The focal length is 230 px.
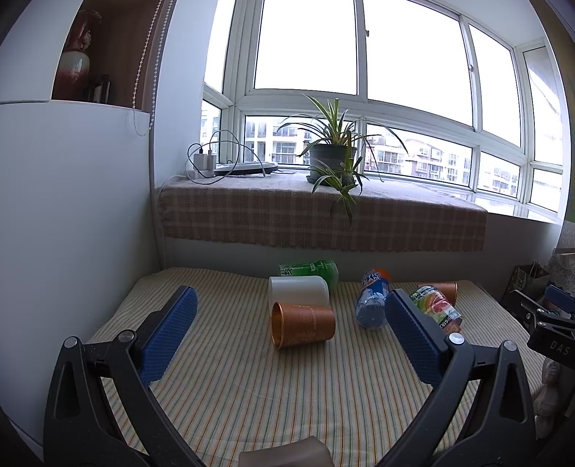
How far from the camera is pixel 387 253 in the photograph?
0.527 metres

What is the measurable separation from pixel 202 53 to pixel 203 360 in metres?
0.908

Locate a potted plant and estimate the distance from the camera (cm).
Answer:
(332, 158), 58.4 cm

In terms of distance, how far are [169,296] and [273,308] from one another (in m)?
0.218

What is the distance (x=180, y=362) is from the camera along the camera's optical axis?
0.826 feet

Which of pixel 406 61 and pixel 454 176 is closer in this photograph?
pixel 406 61

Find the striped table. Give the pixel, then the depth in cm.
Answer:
(251, 397), 22.0 cm

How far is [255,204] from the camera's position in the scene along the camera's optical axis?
1.615ft

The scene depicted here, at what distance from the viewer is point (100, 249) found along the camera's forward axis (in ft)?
1.057

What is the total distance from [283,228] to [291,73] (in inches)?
42.01

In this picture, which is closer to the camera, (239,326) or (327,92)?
(239,326)

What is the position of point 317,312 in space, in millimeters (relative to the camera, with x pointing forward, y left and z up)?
(308, -42, -112)

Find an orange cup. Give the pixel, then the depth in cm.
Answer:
(303, 324), 28.4 cm

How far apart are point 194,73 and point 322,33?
944mm

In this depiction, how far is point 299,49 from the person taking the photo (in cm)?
101.6

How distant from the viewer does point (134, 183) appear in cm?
41.9

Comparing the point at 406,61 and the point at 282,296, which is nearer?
the point at 282,296

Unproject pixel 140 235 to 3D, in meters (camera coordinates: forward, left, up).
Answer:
(0.457, 0.349, -0.007)

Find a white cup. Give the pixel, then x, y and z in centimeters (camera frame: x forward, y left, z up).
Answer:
(298,291), at (34.4, -1.7, -9.0)

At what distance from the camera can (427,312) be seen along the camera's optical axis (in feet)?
0.946

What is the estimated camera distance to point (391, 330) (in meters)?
0.343
